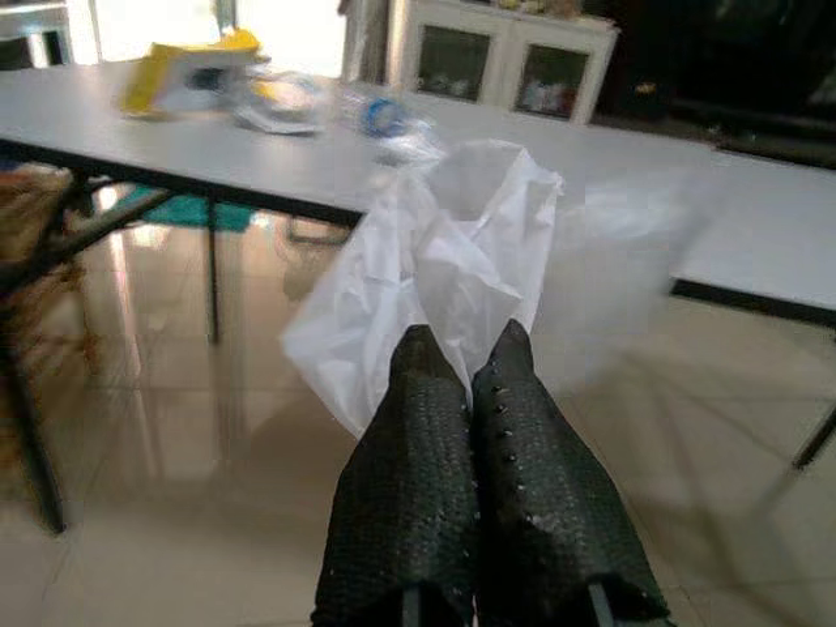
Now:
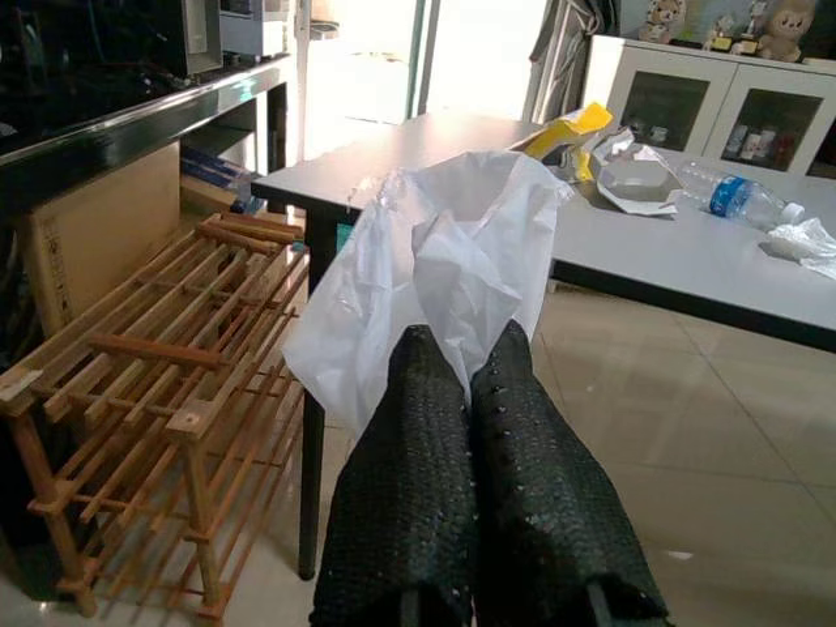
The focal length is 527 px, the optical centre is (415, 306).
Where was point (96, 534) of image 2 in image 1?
out of view
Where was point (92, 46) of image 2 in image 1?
out of view
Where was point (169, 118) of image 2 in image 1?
out of view
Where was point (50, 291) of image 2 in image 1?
out of view
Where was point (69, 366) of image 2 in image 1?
out of view
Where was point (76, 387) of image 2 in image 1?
out of view
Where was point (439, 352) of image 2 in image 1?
on the gripper
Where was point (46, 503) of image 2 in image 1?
out of view
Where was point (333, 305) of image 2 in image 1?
moved
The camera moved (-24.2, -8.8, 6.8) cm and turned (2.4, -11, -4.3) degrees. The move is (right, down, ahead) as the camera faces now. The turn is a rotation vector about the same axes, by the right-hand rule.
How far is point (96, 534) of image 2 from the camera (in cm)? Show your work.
Same point in image 1: out of view, so can't triangulate
Depth by eye ~ 75.7 cm
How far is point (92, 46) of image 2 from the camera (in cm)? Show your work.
Same point in image 1: out of view, so can't triangulate
Depth by eye ~ 85.4 cm
